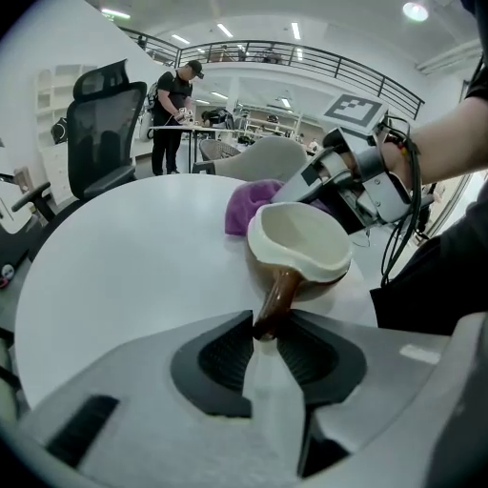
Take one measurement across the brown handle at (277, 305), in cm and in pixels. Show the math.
True size ≈ 1.7 cm
Edges: (264, 299), (289, 310)
Size in pixels = √((289 - 264)² + (310 - 299)²) = 27 px
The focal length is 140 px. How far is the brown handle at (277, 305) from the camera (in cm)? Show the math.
Distance from the camera = focal length × true size / size in pixels = 140 × 1.7 / 27 = 8.8 cm
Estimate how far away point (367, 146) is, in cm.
9.7
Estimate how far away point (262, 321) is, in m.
0.088
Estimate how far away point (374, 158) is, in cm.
9.7
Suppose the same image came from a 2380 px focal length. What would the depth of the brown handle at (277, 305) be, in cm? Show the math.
Distance from the camera = focal length × true size / size in pixels = 2380 × 1.7 / 27 = 149.9 cm
